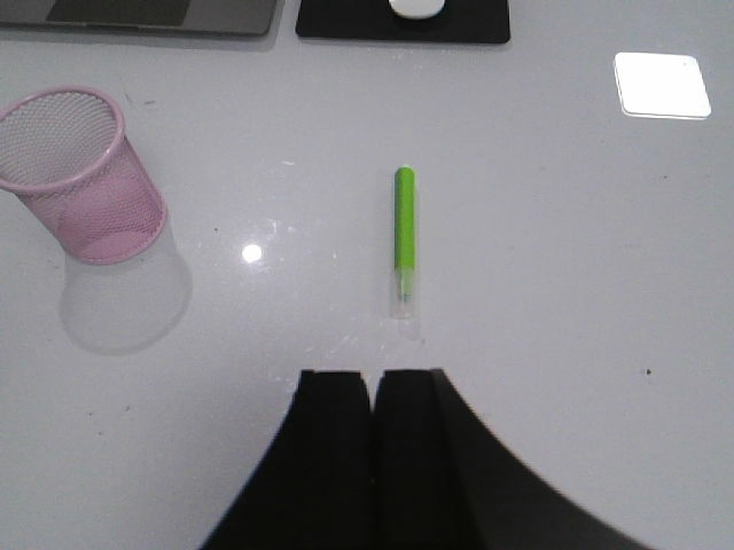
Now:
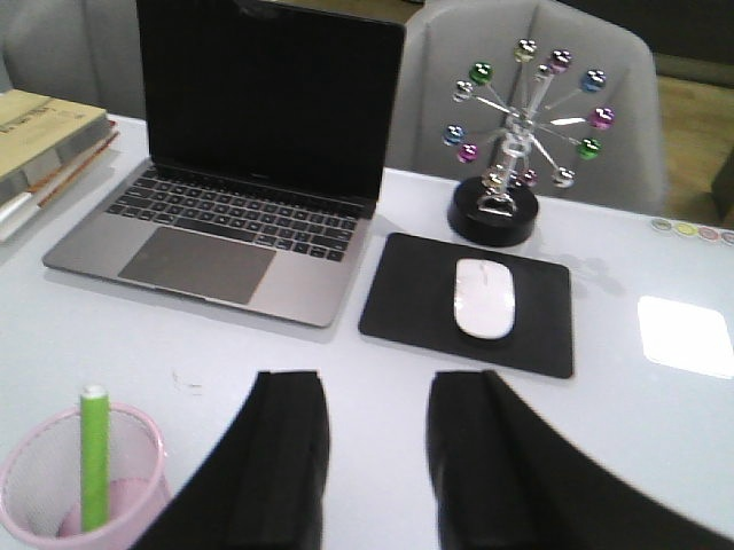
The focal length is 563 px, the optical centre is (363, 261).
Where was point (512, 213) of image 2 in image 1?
out of view
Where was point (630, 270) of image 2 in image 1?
out of view
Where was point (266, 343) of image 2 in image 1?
[208, 58]
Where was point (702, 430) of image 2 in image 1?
[626, 63]
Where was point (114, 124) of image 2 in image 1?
out of view
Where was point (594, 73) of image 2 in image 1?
out of view
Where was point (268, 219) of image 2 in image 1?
out of view
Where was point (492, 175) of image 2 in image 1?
out of view
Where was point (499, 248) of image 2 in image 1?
out of view
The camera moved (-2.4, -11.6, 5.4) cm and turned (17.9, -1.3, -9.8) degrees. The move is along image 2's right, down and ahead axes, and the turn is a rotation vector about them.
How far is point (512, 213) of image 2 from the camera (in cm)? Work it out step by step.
In image 1: out of view, so can't triangulate
Depth ≈ 65.2 cm
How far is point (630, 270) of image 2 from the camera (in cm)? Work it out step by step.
In image 1: out of view, so can't triangulate
Depth ≈ 64.2 cm
